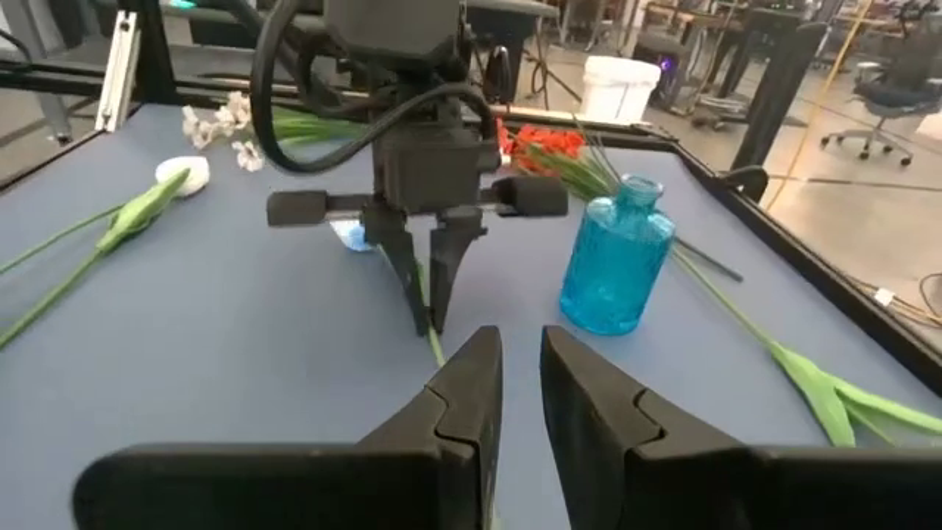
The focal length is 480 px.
(1) In this picture, how far from the camera is the green stem at column 80, row 225, in mm?
Solution: 360 mm.
(2) Estimate how far the broad green leaf at column 813, row 382 sits to the left or right of the gripper tips. Give it in mm.
Solution: 218 mm right.
(3) Relative to my fingertips, how far to the side is the green stem at column 80, row 225, in mm?
Solution: 315 mm left.
